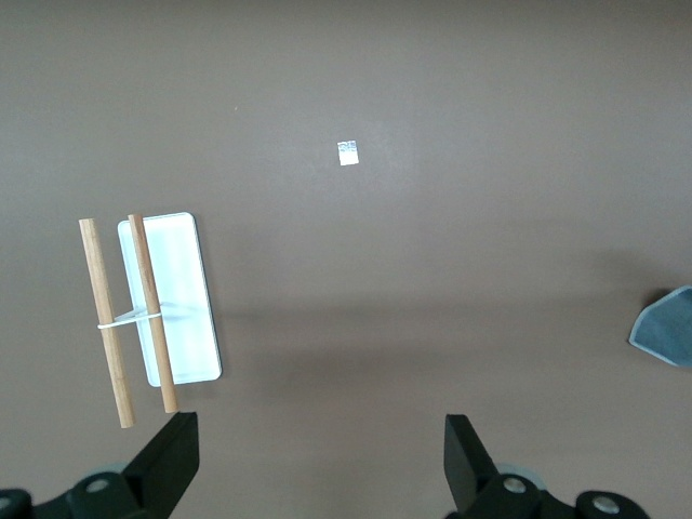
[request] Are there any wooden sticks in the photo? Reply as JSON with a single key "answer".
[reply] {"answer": "yes"}
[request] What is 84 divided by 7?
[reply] It's 12
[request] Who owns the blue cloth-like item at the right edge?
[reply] The photo doesn't show who owns it, so I can't tell.
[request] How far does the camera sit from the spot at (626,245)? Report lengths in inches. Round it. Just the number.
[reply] 23
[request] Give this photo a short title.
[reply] Gripper above a nearly bare surface
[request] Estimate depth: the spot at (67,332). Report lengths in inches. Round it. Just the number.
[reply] 24
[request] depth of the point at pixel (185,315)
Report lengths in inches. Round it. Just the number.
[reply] 23
